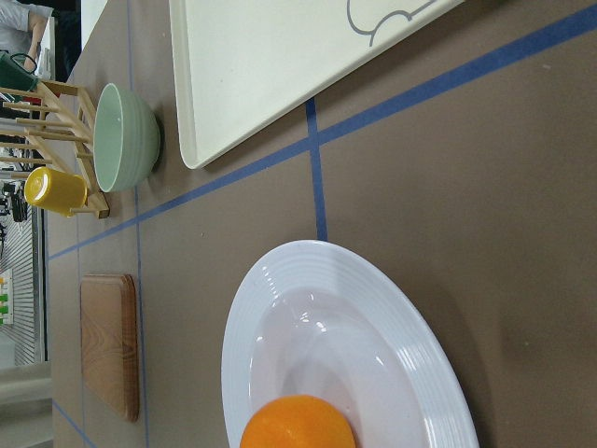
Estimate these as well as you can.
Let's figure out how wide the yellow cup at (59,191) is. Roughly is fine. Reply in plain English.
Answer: The yellow cup at (59,191) has a width of 65 mm.
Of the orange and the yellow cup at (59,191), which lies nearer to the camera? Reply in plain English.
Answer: Measured from the camera, the closer of the orange and the yellow cup at (59,191) is the orange.
